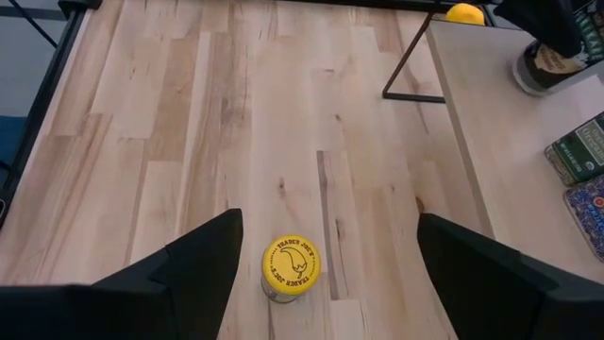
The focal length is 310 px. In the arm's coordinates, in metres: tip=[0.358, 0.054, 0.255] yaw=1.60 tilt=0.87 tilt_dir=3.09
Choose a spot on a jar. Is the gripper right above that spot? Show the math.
Jar: at (290, 264)
Going straight down, the gripper lands at: (299, 289)
Offset right in the picture ≈ -0.007 m
Offset up in the picture ≈ 0.019 m
Picture right, in the arm's axes = (cos(yaw), sin(yaw)) = (cos(1.60), sin(1.60)) = (-0.029, 1.000)
Picture up, in the arm's axes = (-sin(yaw), cos(yaw)) = (-1.000, -0.029)
Move = offset right · picture right + offset up · picture up = -0.007 · (-0.029, 1.000) + 0.019 · (-1.000, -0.029) = (-0.019, -0.008) m
Goal = tip + move = (0.358, 0.054) + (-0.019, -0.008) = (0.339, 0.046) m
Length of the move = √((-0.019)² + (-0.008)²) = 0.021 m
Lined up (within 0.02 m)? 0.021 ≥ 0.02, so no
